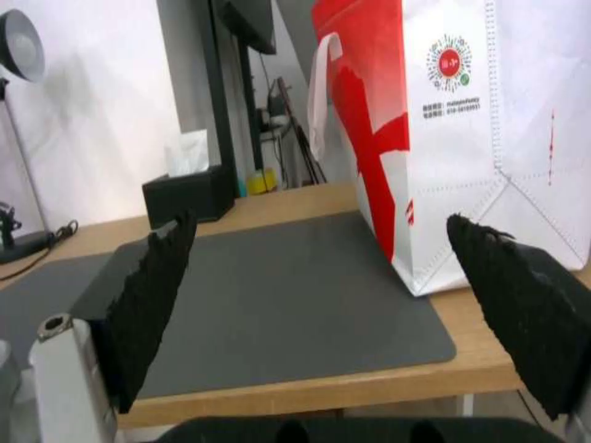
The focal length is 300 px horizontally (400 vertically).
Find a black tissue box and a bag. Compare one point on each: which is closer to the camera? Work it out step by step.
Black tissue box: pixel (206, 192), depth ≈ 75.4 cm
Bag: pixel (444, 140), depth ≈ 32.2 cm
Compare the depths: 32.2 < 75.4
Closer: bag
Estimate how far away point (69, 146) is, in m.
0.947
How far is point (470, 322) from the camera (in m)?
0.325
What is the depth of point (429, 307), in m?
0.352
